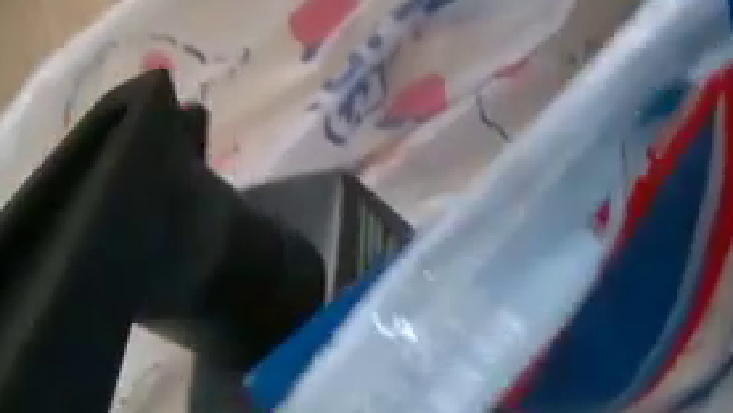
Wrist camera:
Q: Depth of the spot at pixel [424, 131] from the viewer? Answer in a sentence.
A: From the lens, the spot at pixel [424, 131] is about 27.1 centimetres away.
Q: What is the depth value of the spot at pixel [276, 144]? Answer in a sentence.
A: The spot at pixel [276, 144] sits 28.2 centimetres from the camera.
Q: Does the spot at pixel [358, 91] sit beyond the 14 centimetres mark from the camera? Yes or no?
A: Yes.
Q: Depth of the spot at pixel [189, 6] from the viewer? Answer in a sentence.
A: The camera is separated from the spot at pixel [189, 6] by 26.5 centimetres.
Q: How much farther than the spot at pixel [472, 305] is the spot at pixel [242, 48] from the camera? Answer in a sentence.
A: Relative to the camera, the spot at pixel [242, 48] is deeper than the spot at pixel [472, 305] by 14.1 centimetres.
